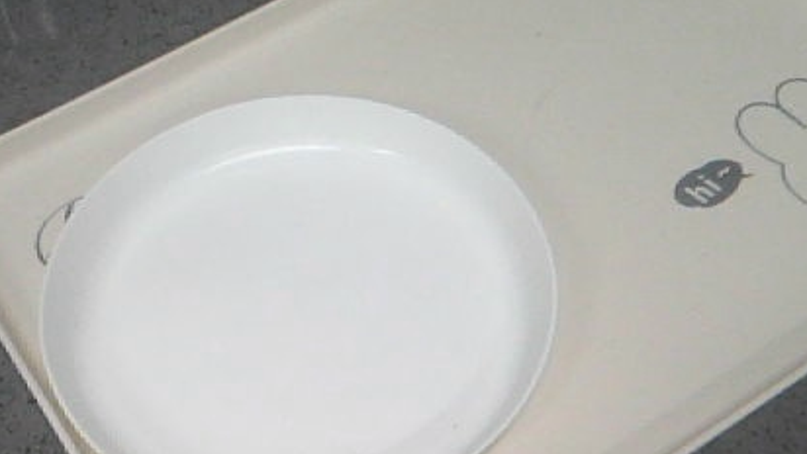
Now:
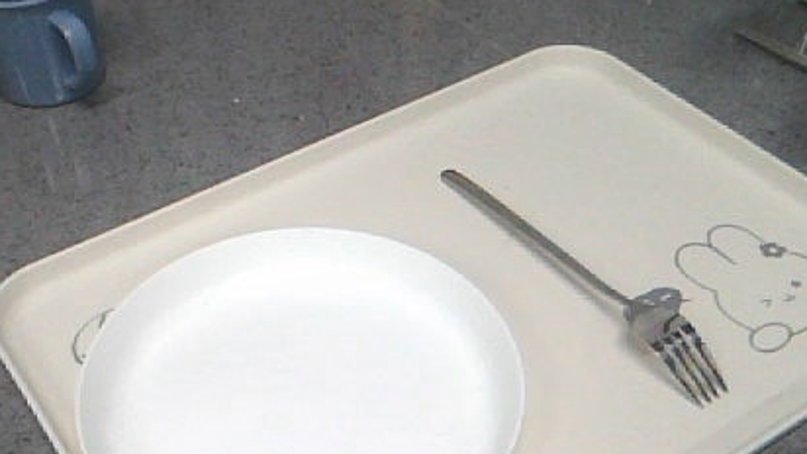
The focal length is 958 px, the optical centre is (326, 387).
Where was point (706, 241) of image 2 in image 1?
[773, 100]
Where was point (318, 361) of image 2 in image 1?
[317, 257]
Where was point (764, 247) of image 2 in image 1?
out of view
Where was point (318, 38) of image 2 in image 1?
out of view
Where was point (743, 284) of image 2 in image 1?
out of view
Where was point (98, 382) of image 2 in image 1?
[65, 290]
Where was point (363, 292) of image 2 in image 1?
[368, 172]
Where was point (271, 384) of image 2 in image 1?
[263, 287]
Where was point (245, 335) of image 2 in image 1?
[233, 227]
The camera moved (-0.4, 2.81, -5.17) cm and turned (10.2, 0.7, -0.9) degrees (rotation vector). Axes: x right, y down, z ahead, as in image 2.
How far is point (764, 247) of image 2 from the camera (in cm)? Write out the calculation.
Same point in image 1: out of view, so can't triangulate
Depth: about 46.1 cm
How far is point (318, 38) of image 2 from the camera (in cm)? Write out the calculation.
Same point in image 1: out of view, so can't triangulate
Depth: about 60.5 cm
